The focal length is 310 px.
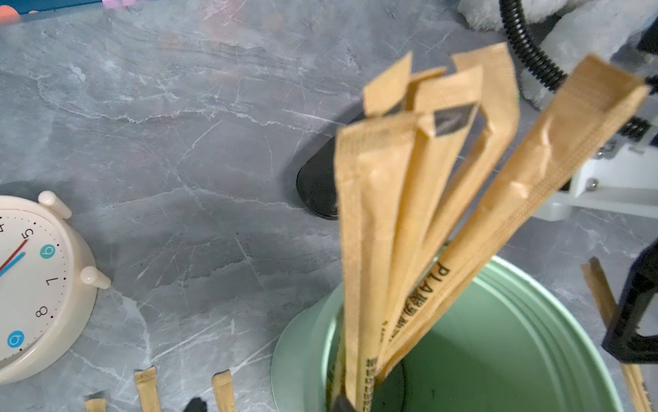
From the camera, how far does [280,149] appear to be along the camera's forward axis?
31.0cm

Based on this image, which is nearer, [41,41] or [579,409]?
[579,409]

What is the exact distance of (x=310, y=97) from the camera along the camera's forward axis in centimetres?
34.5

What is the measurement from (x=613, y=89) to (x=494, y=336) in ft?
0.342

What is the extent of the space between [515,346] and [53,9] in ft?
1.674

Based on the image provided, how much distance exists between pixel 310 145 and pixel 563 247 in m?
0.262

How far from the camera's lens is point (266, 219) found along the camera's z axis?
10.89 inches

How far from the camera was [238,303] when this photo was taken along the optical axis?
0.792 feet

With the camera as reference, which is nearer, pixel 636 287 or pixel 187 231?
pixel 636 287

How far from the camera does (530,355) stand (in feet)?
0.445

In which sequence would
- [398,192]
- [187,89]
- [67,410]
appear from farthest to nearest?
[187,89], [67,410], [398,192]

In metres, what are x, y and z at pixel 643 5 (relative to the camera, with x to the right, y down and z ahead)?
(0.309, -0.186, 0.399)

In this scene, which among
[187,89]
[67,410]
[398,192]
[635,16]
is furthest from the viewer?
[635,16]

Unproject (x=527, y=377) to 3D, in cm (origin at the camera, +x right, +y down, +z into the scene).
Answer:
(7.7, 6.5, 13.5)

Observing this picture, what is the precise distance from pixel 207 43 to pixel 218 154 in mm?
135

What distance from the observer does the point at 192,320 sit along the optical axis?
0.227 m

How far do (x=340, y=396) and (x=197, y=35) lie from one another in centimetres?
37.6

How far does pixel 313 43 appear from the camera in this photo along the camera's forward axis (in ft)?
1.243

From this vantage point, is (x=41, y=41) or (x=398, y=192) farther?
(x=41, y=41)

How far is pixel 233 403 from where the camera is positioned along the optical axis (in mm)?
209

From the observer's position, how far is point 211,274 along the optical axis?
24.5 cm

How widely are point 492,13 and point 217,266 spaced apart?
1.364 feet

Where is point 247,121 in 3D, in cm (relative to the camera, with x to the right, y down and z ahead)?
(-8.5, -7.9, 31.4)
